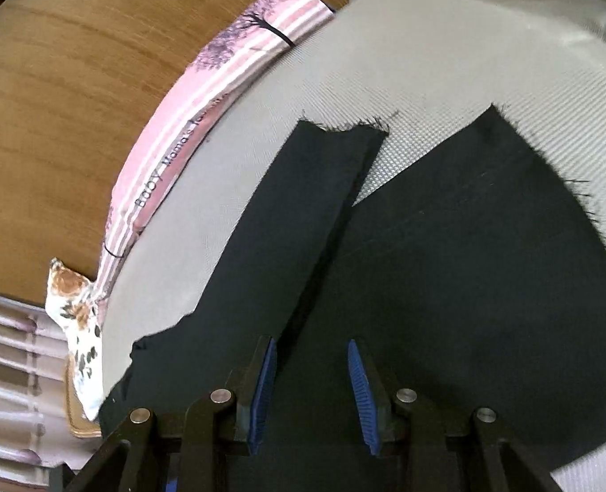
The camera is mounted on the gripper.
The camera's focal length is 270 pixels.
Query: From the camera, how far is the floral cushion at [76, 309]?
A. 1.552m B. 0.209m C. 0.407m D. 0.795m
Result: D. 0.795m
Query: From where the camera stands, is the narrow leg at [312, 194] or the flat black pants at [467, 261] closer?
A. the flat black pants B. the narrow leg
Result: A. the flat black pants
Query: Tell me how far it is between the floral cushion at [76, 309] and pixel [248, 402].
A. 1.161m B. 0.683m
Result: A. 1.161m
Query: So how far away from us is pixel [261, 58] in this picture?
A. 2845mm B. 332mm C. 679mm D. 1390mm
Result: B. 332mm
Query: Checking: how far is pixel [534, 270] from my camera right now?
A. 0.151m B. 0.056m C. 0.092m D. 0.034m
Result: C. 0.092m
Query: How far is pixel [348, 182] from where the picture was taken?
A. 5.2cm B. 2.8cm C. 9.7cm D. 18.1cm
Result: D. 18.1cm
